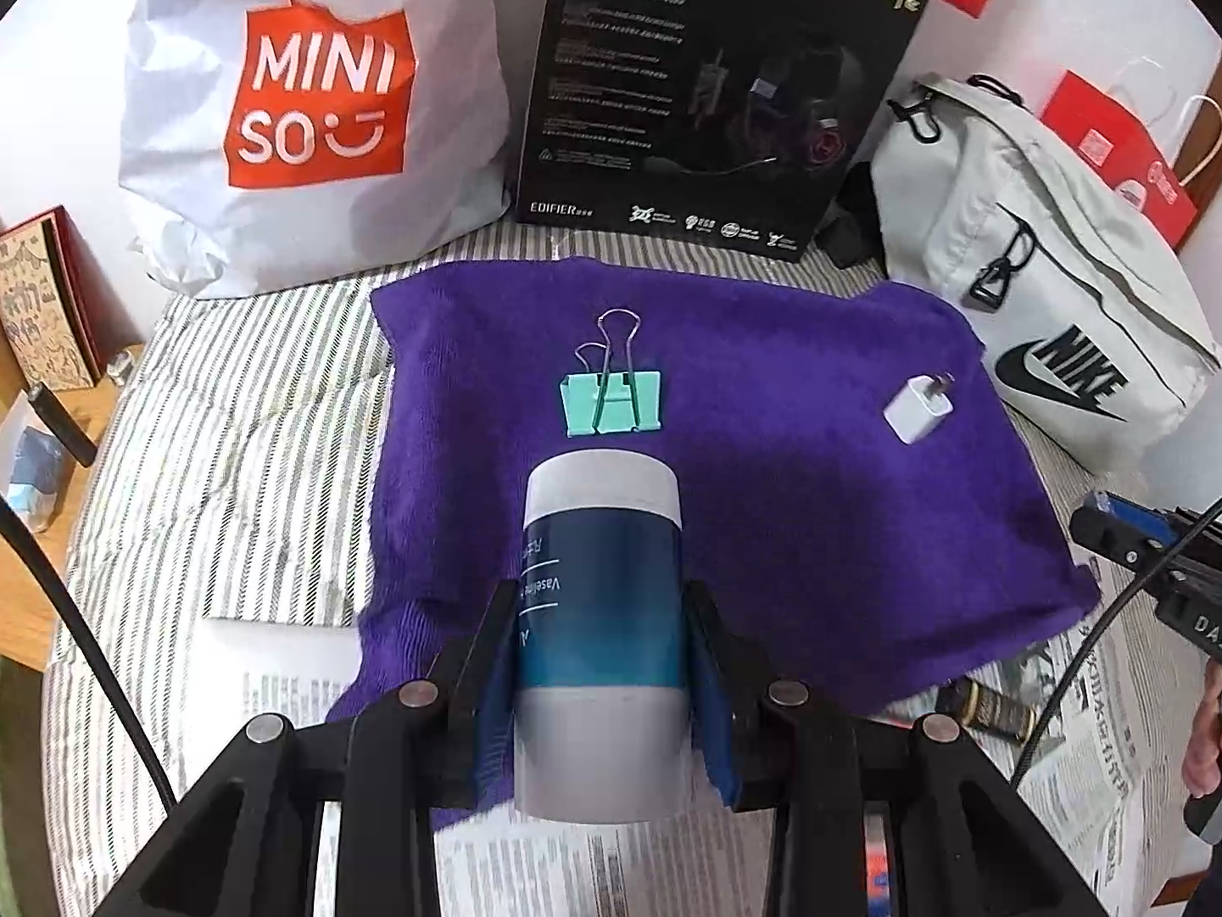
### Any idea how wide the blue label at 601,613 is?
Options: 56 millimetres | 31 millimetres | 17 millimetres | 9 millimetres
31 millimetres

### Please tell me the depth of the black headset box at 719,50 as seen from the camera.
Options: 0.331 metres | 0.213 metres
0.213 metres

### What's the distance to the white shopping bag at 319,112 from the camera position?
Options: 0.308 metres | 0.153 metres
0.153 metres

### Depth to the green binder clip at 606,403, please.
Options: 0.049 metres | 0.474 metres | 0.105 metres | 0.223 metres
0.223 metres

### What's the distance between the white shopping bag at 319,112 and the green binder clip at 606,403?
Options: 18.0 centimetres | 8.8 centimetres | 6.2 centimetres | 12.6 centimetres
18.0 centimetres

